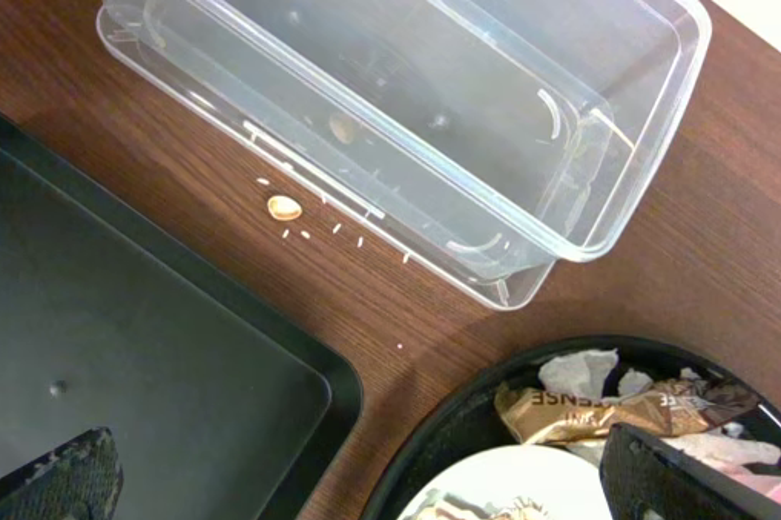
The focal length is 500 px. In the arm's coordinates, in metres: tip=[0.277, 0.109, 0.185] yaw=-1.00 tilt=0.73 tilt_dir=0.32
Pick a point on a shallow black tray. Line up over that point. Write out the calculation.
Shallow black tray: pixel (57, 338)
Spot straight below the gripper: (289, 421)
Gap right in the image ≈ -0.124 m
Gap up in the image ≈ 0.042 m
Image right, in the arm's axes = (cos(yaw), sin(yaw)) = (cos(-1.00), sin(-1.00)) = (0.540, -0.841)
Image up, in the arm's axes = (-sin(yaw), cos(yaw)) = (0.841, 0.540)
Move = gap right × image right + gap up × image up = -0.124 × (0.540, -0.841) + 0.042 × (0.841, 0.540) = (-0.032, 0.127) m
Goal = tip + move = (0.277, 0.109) + (-0.032, 0.127) = (0.245, 0.236) m
Distance to move = √((-0.032)² + 0.127²) = 0.131 m
Lined up to begin with (within 0.02 m)? 0.131 ≥ 0.02, so no
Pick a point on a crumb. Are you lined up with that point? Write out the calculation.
Crumb: pixel (283, 207)
Spot straight below the gripper: (289, 421)
Gap right in the image ≈ -0.009 m
Gap up in the image ≈ 0.127 m
Image right, in the arm's axes = (cos(yaw), sin(yaw)) = (cos(-1.00), sin(-1.00)) = (0.540, -0.841)
Image up, in the arm's axes = (-sin(yaw), cos(yaw)) = (0.841, 0.540)
Move = gap right × image right + gap up × image up = -0.009 × (0.540, -0.841) + 0.127 × (0.841, 0.540) = (0.102, 0.076) m
Goal = tip + move = (0.277, 0.109) + (0.102, 0.076) = (0.379, 0.185) m
Distance to move = √(0.102² + 0.076²) = 0.127 m
Lined up (within 0.02 m)? 0.127 ≥ 0.02, so no
